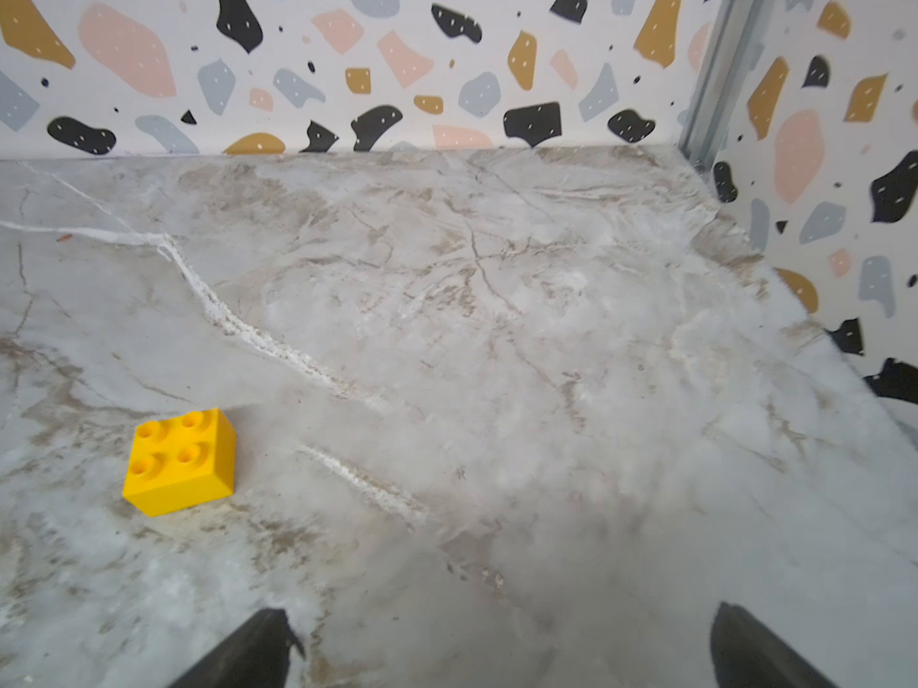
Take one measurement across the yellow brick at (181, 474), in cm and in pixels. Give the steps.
Physical span ≈ 3.5 cm
Edges: (169, 419), (189, 506)
Span in pixels = √((189 − 169)² + (506 − 419)²) = 89 px
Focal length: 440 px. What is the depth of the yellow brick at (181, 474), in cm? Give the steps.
Distance = focal length × physical span / span in pixels = 440 × 3.5 / 89 = 17.3 cm
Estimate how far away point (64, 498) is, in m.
0.183
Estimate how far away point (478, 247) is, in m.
0.303
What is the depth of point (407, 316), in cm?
25.9
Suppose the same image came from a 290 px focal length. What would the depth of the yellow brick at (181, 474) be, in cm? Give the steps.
Distance = focal length × physical span / span in pixels = 290 × 3.5 / 89 = 11.4 cm
